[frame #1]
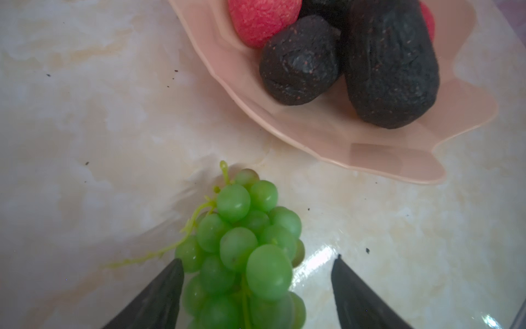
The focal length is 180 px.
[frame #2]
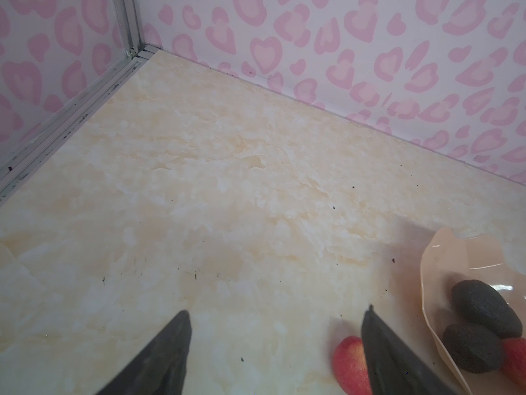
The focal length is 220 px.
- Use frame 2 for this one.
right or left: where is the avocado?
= right
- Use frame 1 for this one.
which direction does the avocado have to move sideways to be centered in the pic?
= left
